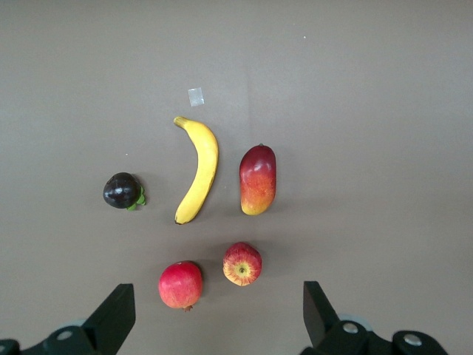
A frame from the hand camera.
Input: In which lateral direction, left or right, does the streaked red apple at (x=242, y=259) sit relative to the gripper?
Output: Right.
Input: Give me the depth of the streaked red apple at (x=242, y=259). (in centimetres)
Output: 48.3cm or so.
Input: hmm, the pomegranate at (x=179, y=286)... left of my hand or right?
Output: Left, that's it.
Input: With depth held fixed, what translation aligns the gripper with the yellow banana? (in centimetres)
Output: Translate 5.4cm to the left and 10.9cm up.
